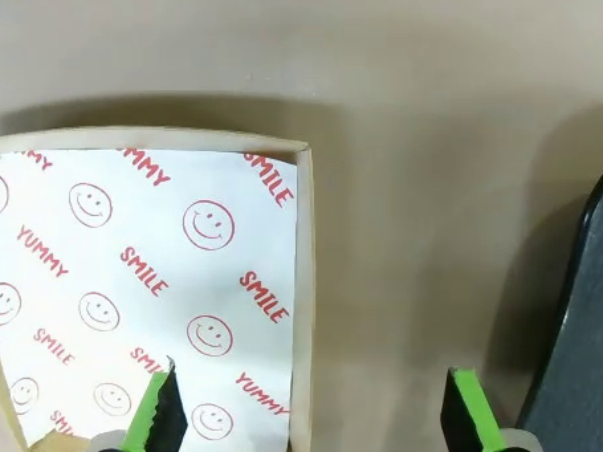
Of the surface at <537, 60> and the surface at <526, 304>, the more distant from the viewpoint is the surface at <526, 304>.
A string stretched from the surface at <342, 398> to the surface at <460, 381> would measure 6.9 centimeters.
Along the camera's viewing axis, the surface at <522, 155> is 13.7 centimeters out.
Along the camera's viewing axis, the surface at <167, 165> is 15.0 centimeters out.
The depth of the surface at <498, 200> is 14.3 centimeters.
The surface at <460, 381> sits 11.8 centimeters from the camera.
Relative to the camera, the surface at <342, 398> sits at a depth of 17.7 centimeters.
